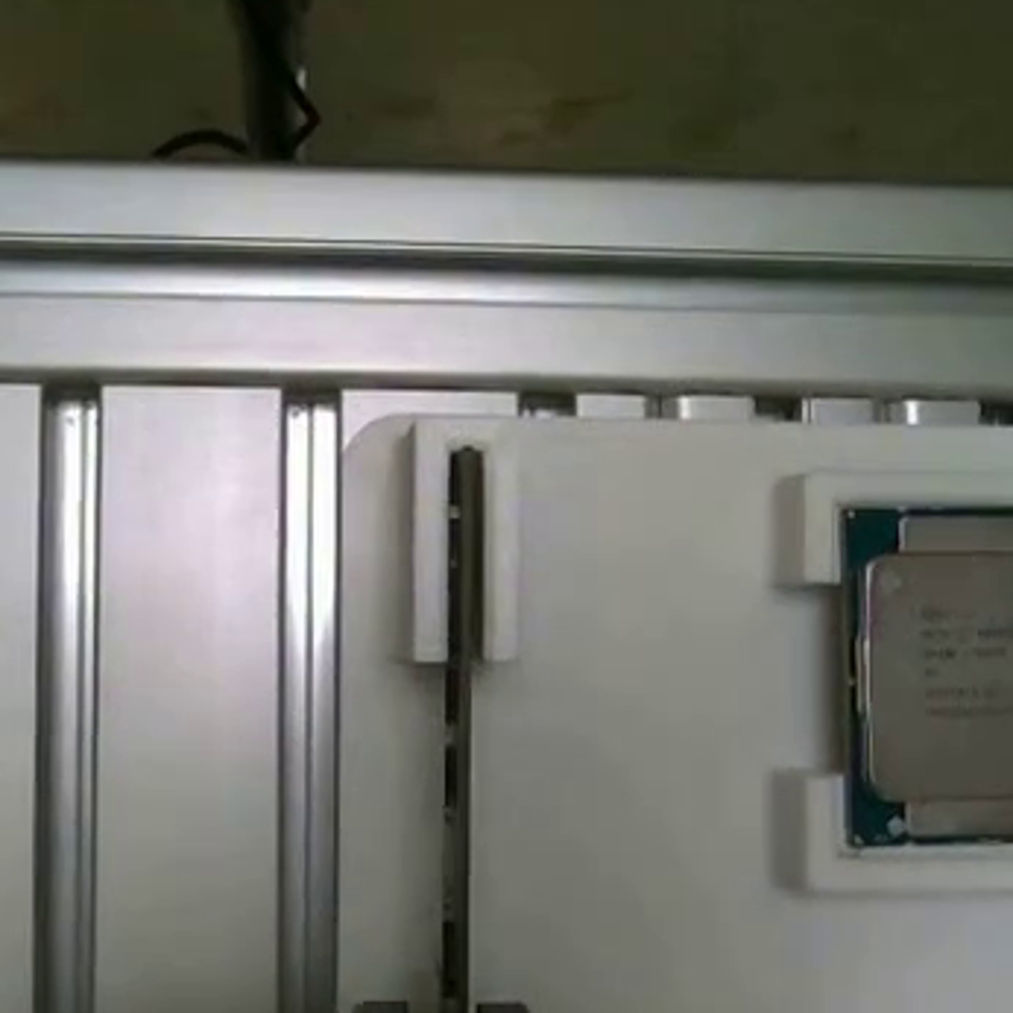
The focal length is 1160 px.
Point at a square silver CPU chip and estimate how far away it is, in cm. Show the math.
Location: (991, 639)
Edge pixels: (988, 512), (993, 837)
Size in pixels = √((993 - 988)² + (837 - 512)²) = 325 px
Physical size ≈ 4.9 cm
Distance = focal length × physical size / size in pixels = 1160 × 4.9 / 325 = 17.5 cm
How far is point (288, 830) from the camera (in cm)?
18.5
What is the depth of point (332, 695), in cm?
18.6
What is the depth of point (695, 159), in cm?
108.4
